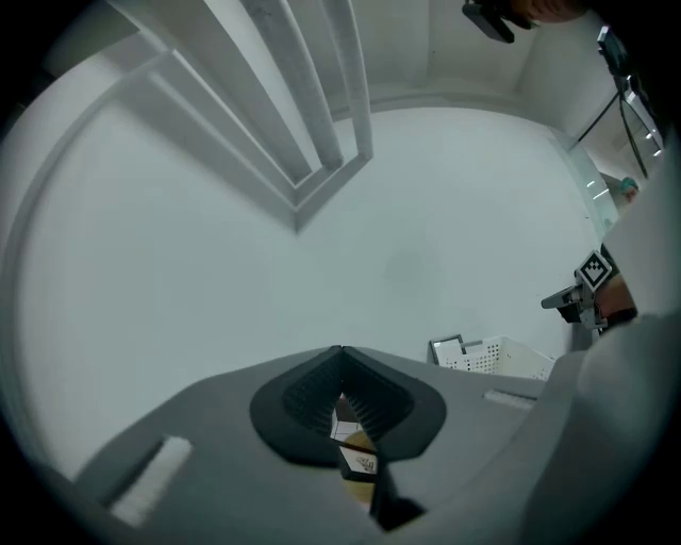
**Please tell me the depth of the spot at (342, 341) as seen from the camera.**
approximately 77.1 cm

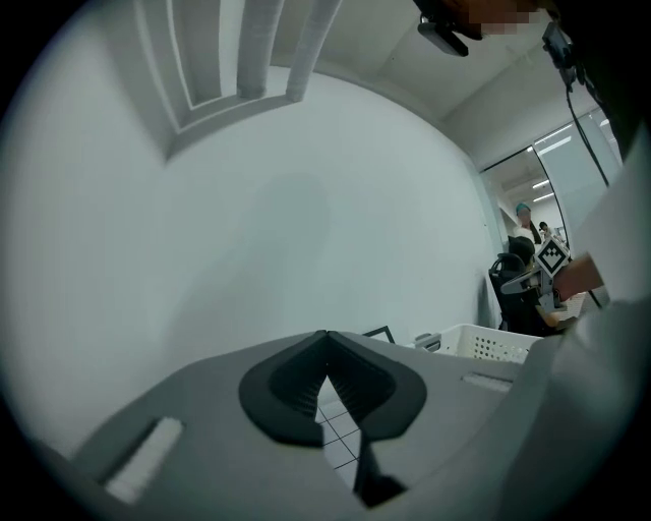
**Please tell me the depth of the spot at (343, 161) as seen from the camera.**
approximately 59.4 cm

